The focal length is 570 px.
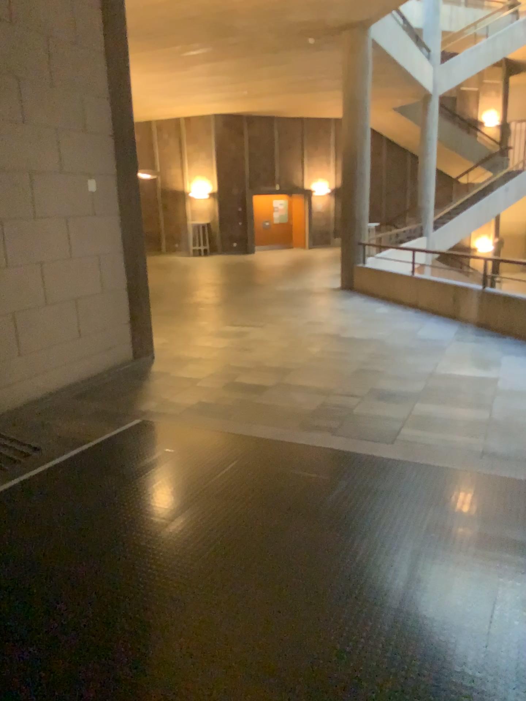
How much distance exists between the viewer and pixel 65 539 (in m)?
2.87

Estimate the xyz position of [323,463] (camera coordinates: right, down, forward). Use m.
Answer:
(0.41, 0.81, 3.85)

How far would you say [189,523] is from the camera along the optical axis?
9.95 feet

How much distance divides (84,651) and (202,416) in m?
2.76

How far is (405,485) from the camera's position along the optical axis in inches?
137

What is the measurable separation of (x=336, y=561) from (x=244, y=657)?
74 centimetres

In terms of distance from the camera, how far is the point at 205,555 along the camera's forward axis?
2709 mm

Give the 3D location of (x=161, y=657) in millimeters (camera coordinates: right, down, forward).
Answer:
(-361, 1133, 2062)

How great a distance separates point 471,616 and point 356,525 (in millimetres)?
787

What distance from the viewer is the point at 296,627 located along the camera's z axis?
221 centimetres

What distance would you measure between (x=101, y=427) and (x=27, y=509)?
1.37 metres

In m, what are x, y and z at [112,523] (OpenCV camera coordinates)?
(-0.79, 0.95, 3.02)

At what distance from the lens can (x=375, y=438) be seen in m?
4.27

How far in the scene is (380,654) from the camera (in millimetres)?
2080

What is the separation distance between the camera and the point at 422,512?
3135 millimetres

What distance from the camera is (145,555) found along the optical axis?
2.72 metres
